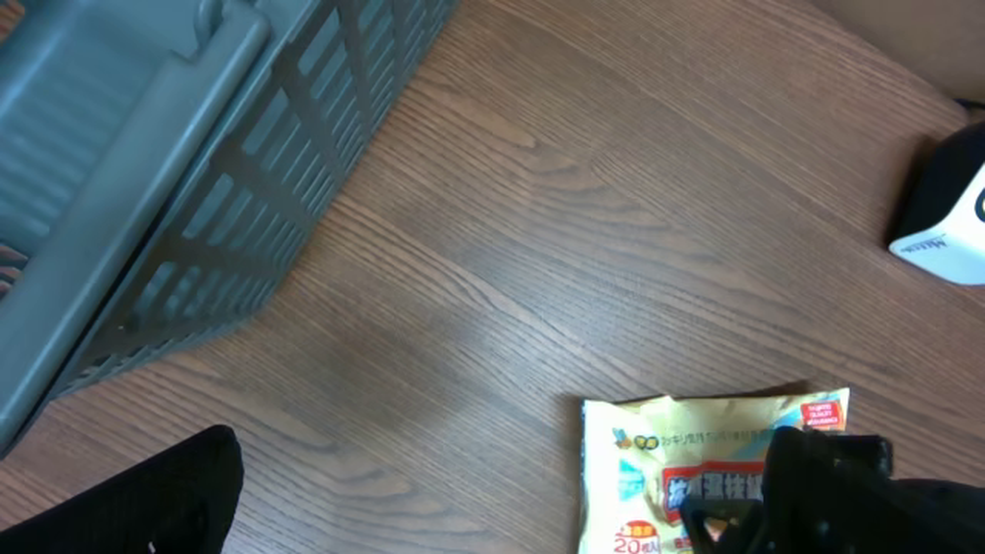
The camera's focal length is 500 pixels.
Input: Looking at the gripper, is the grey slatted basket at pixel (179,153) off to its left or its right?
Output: Left.
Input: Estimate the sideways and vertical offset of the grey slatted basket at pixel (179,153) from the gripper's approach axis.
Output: Shift 8.3 centimetres left and 4.4 centimetres up.
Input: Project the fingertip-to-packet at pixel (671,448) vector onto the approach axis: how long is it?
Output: About 22.9 centimetres along the axis.
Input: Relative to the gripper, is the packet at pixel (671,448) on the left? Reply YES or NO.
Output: NO
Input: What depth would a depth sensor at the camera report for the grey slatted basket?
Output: It's roughly 13.2 centimetres from the lens.
